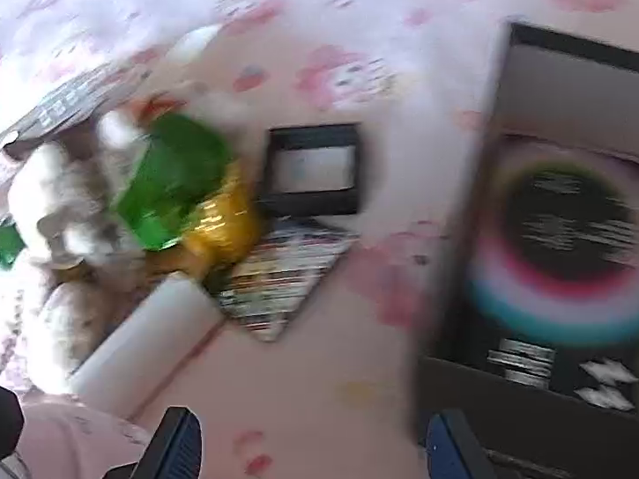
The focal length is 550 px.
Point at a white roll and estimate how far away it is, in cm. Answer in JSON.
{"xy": [165, 329], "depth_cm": 30.5}
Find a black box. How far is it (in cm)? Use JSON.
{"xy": [571, 91], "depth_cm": 31.8}
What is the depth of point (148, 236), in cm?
31.0
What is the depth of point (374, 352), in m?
0.30
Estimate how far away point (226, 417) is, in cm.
28.8
